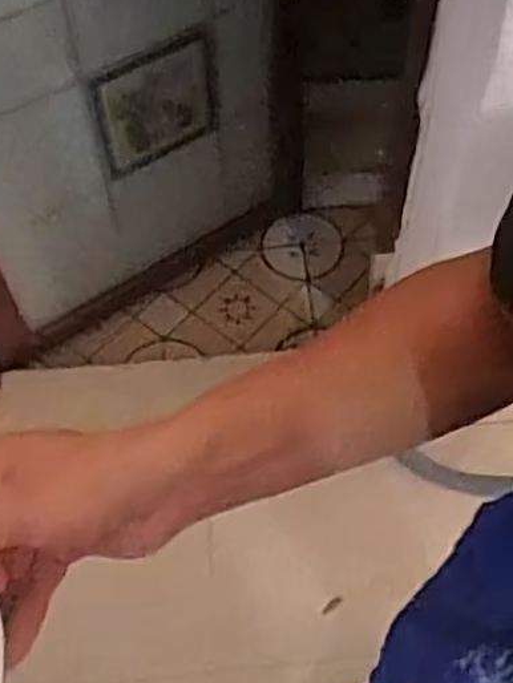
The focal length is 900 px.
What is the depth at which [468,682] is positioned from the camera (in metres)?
0.614

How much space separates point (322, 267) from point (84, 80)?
0.802 metres

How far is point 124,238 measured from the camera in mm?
1667

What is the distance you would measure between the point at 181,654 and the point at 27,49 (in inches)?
36.99

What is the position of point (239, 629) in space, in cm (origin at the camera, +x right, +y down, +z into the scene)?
(-2.4, 45.2, 147.5)

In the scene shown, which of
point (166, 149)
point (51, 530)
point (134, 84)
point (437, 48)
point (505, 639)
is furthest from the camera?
point (166, 149)

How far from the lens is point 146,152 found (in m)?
1.526

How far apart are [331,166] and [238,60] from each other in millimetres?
638

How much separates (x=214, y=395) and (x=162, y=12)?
97.4 cm

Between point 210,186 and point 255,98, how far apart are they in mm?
194

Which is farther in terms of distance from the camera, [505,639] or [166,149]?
[166,149]

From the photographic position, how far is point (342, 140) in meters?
2.078

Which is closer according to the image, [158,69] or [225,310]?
[158,69]

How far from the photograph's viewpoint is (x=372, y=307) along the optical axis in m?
0.515

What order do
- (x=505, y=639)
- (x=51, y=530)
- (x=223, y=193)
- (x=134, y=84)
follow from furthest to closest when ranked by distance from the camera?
(x=223, y=193) → (x=134, y=84) → (x=505, y=639) → (x=51, y=530)

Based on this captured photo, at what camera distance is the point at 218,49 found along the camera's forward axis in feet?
4.736

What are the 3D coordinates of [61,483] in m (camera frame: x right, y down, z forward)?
(-0.093, 0.067, 0.450)

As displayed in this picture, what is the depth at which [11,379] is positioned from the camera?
166.6 centimetres

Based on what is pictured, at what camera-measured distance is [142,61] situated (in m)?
1.358

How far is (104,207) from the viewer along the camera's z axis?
5.192ft

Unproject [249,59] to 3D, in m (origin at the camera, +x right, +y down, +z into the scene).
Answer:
(-0.013, -0.486, 1.518)

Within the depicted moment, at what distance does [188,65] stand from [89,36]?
19.6cm

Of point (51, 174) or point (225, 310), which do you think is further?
point (225, 310)
